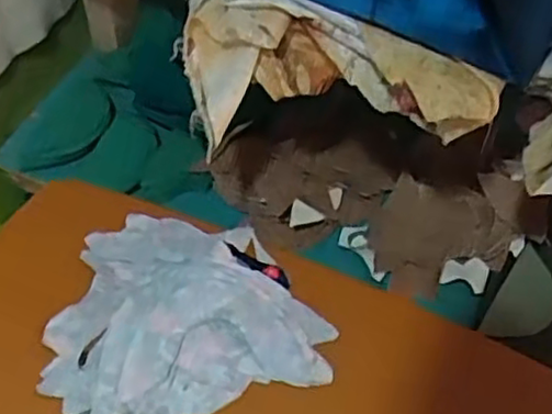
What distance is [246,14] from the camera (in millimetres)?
531

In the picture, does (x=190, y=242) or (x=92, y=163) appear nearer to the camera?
(x=190, y=242)

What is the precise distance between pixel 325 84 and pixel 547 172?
179 mm

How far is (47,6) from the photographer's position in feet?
2.78

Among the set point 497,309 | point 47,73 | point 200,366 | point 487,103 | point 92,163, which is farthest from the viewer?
point 47,73

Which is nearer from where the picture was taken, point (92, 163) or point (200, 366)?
point (200, 366)

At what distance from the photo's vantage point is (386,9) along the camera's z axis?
48.6 cm

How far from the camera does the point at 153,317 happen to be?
1.818 feet

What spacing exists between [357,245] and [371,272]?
3.6 centimetres

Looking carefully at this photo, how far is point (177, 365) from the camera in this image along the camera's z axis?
1.758ft

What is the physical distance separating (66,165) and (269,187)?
0.21 metres

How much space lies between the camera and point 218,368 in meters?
0.54

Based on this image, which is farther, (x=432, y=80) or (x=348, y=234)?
(x=348, y=234)

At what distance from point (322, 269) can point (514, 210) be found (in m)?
0.22

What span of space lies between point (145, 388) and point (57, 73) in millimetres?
506

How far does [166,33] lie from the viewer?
86.1cm

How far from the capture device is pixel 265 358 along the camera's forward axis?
0.55 m

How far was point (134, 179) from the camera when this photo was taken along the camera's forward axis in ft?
2.47

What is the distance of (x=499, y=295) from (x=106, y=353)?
14.05 inches

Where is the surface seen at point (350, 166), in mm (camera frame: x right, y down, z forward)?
(76, -41, 761)

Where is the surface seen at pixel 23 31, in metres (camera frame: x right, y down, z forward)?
(-0.274, -0.191, 0.826)

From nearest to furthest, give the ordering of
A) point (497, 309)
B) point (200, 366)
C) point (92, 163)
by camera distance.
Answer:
point (200, 366) → point (497, 309) → point (92, 163)

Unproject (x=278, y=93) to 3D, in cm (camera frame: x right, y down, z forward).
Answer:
(0.2, -8.6, 56.5)
